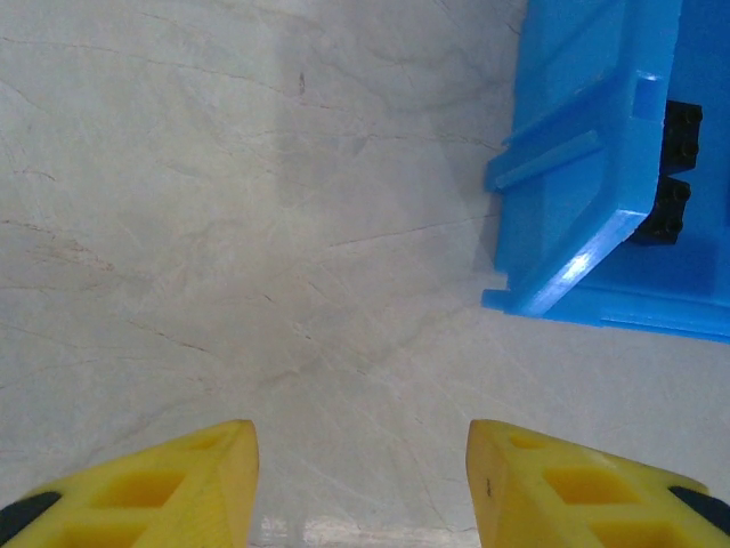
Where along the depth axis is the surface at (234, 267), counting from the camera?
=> Roughly 22.0 centimeters.
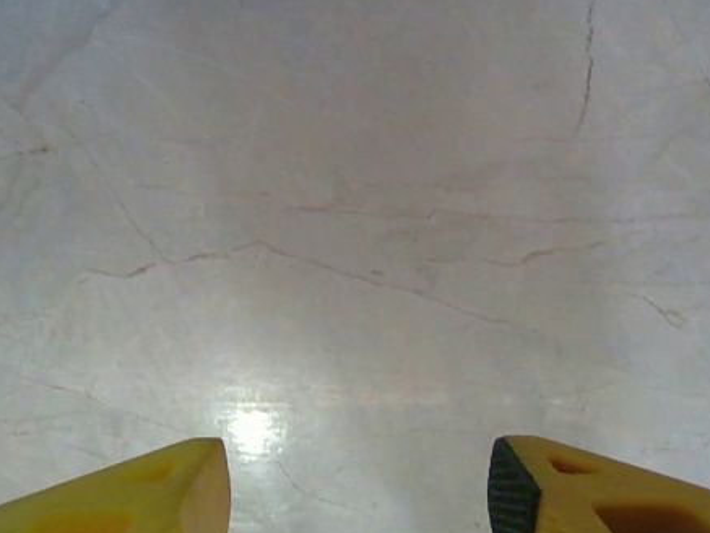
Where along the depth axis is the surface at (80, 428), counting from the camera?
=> Roughly 25.2 centimeters.
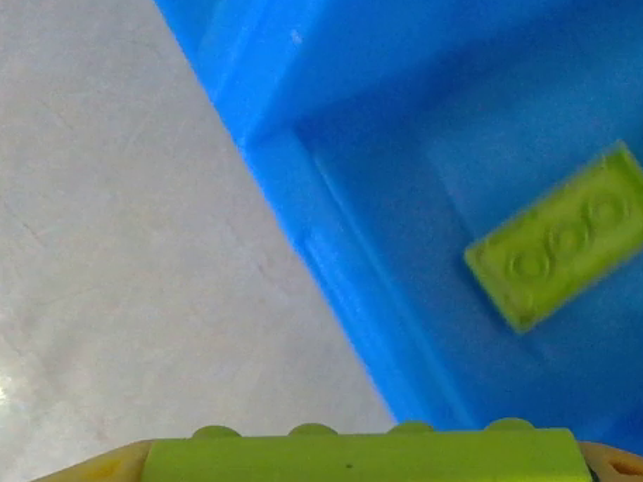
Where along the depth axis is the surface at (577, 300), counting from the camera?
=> Roughly 18.4 centimeters.
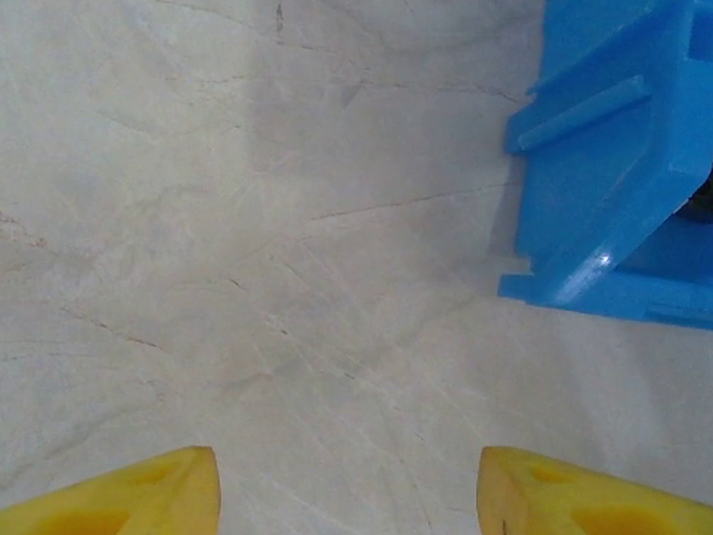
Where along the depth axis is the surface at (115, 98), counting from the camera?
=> Roughly 21.5 centimeters.
